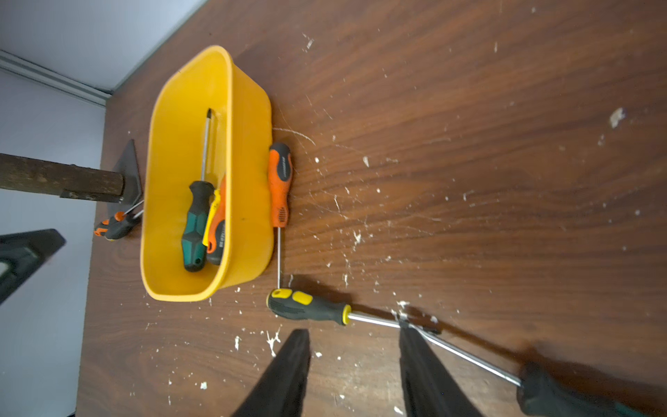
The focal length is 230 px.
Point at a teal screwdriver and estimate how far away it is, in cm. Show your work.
Pixel: (202, 188)
Edge pixels: (190, 271), (211, 111)
Size in pixels = sqrt((211 - 190)**2 + (271 - 111)**2) = 161 px
Real size ~ 21.1 cm
Distance = focal length * real size / size in pixels = 230 * 21.1 / 161 = 30.1 cm
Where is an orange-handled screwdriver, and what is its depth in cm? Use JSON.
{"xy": [281, 170], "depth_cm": 24.9}
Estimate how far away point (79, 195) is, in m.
0.44
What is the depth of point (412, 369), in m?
0.08
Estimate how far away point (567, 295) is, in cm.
14.5
